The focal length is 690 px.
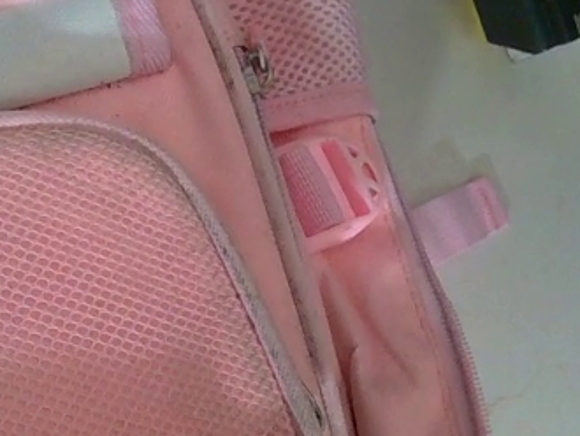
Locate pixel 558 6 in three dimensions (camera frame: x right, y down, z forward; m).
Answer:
(0.107, -0.084, 0.290)

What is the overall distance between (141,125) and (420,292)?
0.10 meters

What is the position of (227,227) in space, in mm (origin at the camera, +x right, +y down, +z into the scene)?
(-15, 3, 170)

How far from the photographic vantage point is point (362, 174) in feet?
0.71

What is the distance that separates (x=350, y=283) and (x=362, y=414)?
3.9cm

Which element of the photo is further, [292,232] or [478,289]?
[478,289]

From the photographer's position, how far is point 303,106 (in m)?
0.22

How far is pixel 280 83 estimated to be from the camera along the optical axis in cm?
21.6

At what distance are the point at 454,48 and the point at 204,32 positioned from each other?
0.18 metres

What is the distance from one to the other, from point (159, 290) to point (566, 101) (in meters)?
0.30

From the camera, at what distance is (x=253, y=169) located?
0.18 meters

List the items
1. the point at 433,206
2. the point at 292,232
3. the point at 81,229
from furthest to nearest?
the point at 433,206
the point at 292,232
the point at 81,229

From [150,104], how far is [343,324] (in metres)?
0.08

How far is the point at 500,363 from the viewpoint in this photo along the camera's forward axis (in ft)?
0.97

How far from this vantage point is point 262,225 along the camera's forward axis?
0.584 feet

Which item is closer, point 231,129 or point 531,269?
point 231,129

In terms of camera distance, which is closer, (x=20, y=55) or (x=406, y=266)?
(x=20, y=55)

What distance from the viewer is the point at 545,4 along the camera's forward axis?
0.965 ft

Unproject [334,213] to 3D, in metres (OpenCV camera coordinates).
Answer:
(0.013, -0.001, 0.206)

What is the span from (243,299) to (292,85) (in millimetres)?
88

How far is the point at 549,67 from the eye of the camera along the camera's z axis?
0.38 meters

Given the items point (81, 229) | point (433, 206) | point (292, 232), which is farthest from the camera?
point (433, 206)

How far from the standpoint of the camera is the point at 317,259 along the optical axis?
0.21 meters
